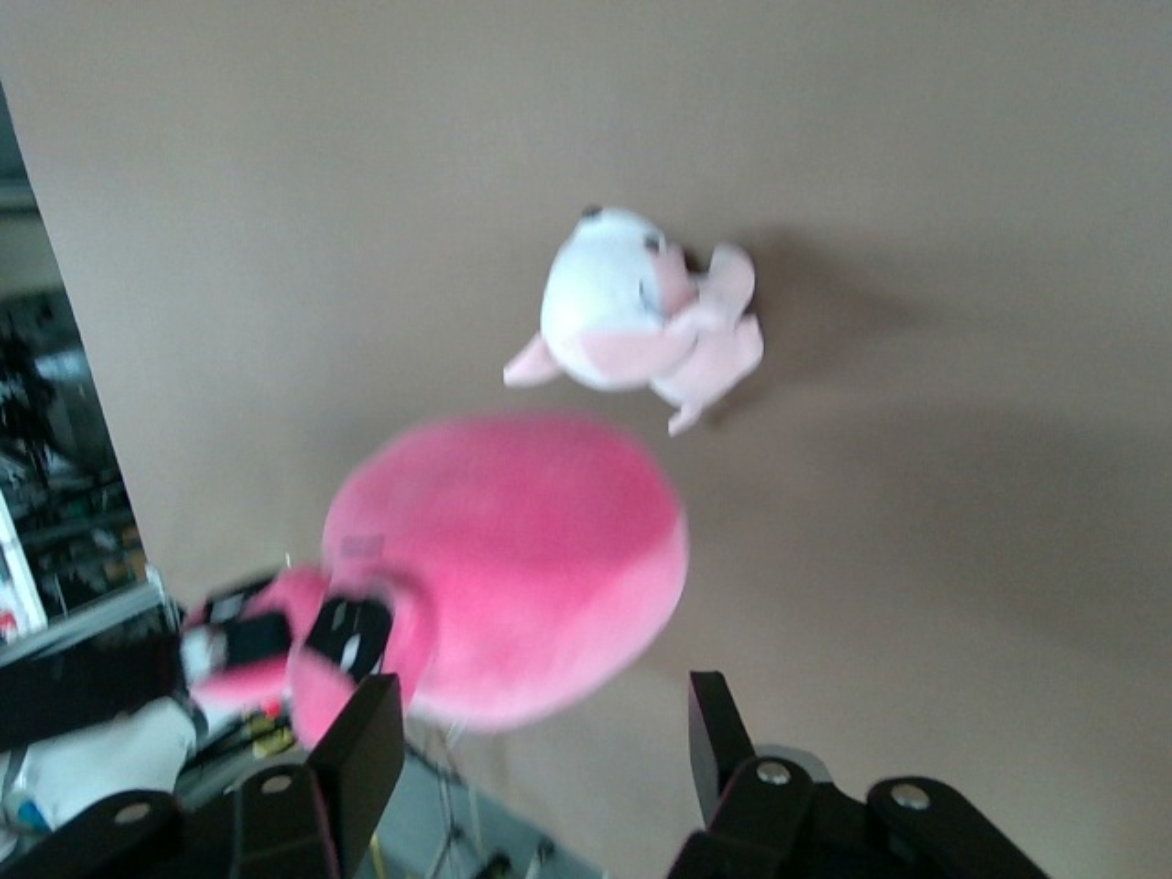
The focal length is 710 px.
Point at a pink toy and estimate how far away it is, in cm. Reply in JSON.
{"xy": [506, 550], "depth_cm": 32.1}
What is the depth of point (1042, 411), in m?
0.46
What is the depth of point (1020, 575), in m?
0.50
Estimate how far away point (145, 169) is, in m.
1.00
